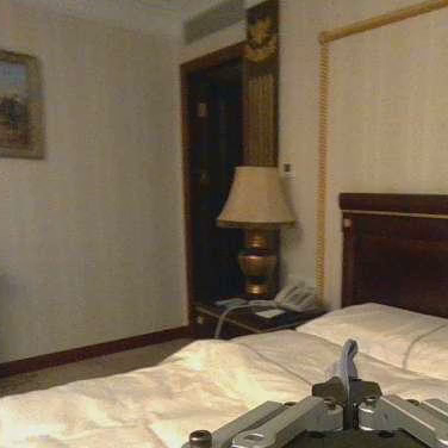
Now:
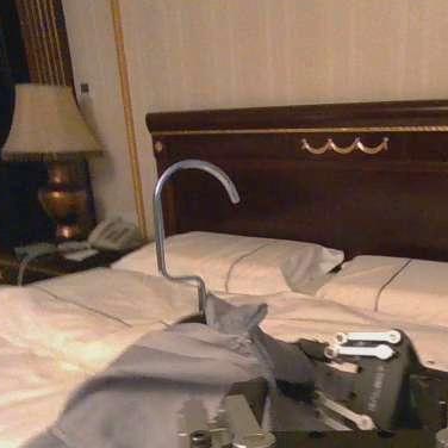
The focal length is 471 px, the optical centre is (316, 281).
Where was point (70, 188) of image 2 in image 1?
[265, 253]
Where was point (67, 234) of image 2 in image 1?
[256, 292]
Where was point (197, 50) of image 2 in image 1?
[392, 141]
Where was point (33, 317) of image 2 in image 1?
[246, 373]
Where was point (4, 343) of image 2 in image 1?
[221, 392]
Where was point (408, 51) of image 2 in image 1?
out of view
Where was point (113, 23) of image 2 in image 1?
[320, 116]
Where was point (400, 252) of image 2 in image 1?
out of view
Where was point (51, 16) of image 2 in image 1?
[269, 110]
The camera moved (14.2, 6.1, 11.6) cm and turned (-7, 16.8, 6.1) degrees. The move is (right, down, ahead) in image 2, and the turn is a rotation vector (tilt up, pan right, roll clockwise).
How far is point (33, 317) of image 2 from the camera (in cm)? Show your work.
Match in image 1: (246, 373)
Lens distortion: small
With the camera's turn undone = (246, 373) rotated by (7, -16.8, -6.1) degrees = (105, 335)
Disparity in x = 105 - 33 = 72 px
Pixels from centre = 105 - 316 = -211 px
Depth = (focal length * move right - pixels from centre * move ahead) / disparity = (471 * 14.2 - (-211) * 11.6) / 72 = (6688.2 - (-2447.6)) / 72 = 9135.8 / 72 = 126.9 cm
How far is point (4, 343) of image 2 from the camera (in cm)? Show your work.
Match in image 1: (221, 392)
Lens distortion: too large to triangulate
Estimated depth: about 122.6 cm
